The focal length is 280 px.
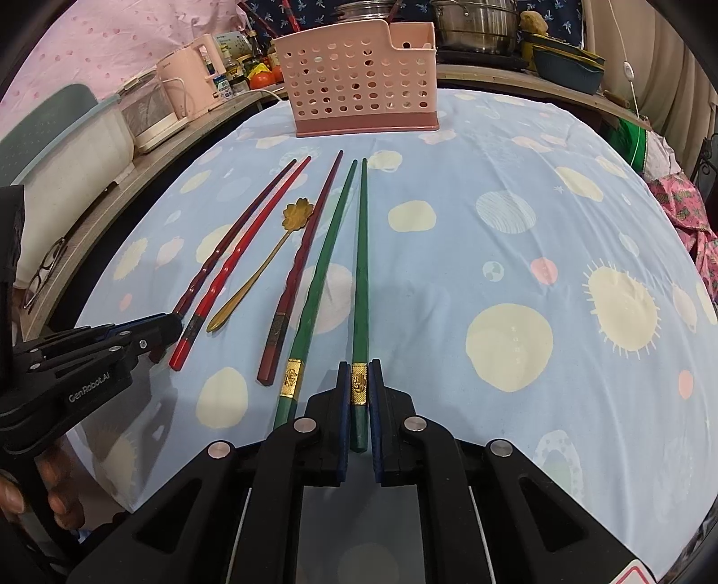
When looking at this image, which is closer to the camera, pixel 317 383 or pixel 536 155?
pixel 317 383

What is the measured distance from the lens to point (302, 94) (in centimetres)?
26.6

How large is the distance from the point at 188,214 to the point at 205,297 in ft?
0.486

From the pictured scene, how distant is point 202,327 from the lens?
0.521ft

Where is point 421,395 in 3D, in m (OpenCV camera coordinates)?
(0.027, 0.041, 0.117)

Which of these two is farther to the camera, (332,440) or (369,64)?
(369,64)

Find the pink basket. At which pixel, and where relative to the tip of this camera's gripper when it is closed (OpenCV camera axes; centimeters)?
[359, 77], offset (-0.3, -28.8, 10.8)

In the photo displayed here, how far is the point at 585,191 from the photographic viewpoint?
17.7 cm

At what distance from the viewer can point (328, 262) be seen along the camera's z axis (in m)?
0.170

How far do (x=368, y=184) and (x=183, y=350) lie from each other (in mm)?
186

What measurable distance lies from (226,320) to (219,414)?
6.0cm

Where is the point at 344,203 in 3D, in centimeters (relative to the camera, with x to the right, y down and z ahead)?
(-1.3, -7.5, 20.3)

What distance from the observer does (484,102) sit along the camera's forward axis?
344 millimetres

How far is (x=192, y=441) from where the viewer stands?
0.115 meters

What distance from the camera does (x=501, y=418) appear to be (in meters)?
0.103

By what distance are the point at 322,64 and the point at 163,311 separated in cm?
30.2

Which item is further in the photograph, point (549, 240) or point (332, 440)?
point (549, 240)

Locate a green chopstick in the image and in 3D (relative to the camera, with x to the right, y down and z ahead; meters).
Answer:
(361,252), at (0.001, -0.031, 0.169)

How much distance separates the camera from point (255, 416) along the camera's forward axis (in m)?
0.121
